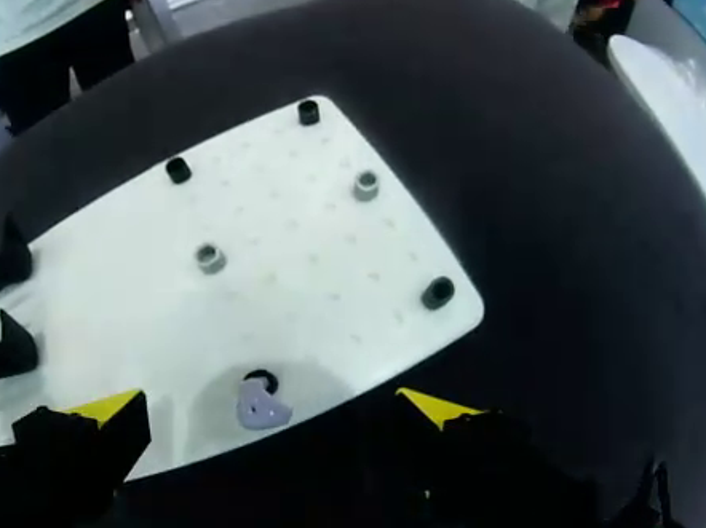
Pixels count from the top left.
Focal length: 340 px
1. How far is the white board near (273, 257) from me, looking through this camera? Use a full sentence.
The white board near (273, 257) sits 5.7 inches from the camera.
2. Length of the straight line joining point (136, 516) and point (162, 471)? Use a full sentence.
Taking depth into account, point (136, 516) and point (162, 471) are 1.2 inches apart.
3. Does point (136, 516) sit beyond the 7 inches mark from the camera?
Nope
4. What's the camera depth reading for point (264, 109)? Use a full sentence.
Along the camera's viewing axis, point (264, 109) is 7.7 inches out.
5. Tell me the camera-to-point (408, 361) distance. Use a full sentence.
The camera sees point (408, 361) at a depth of 5.1 inches.
